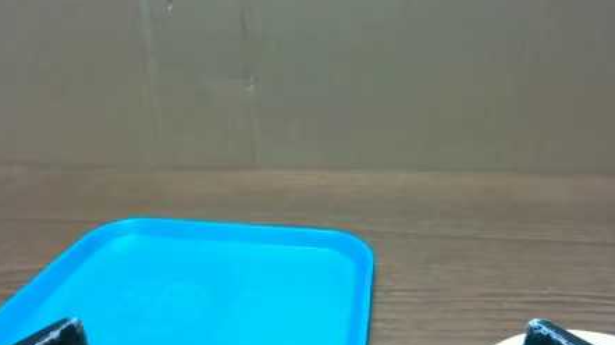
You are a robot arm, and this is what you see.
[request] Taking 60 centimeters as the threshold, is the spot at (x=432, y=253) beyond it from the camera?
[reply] No.
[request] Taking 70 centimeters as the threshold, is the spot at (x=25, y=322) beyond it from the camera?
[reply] No.
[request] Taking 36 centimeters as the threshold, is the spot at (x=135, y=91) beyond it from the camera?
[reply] Yes.
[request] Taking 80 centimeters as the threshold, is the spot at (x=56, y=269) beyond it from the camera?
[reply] No.
